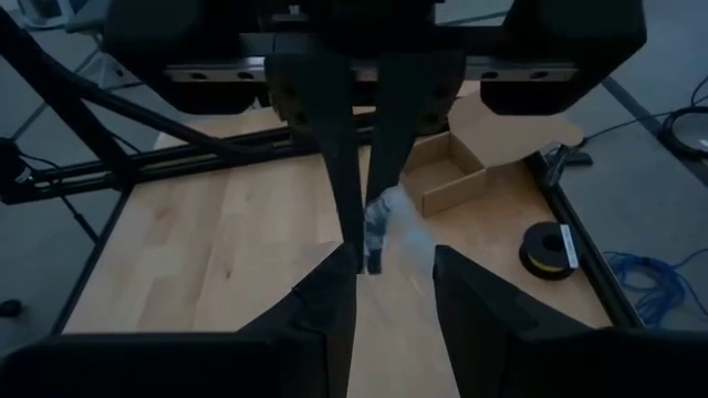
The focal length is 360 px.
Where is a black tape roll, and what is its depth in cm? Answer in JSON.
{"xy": [542, 250], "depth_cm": 43.7}
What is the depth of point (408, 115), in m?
0.13
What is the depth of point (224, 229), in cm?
58.7
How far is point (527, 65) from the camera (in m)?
0.14
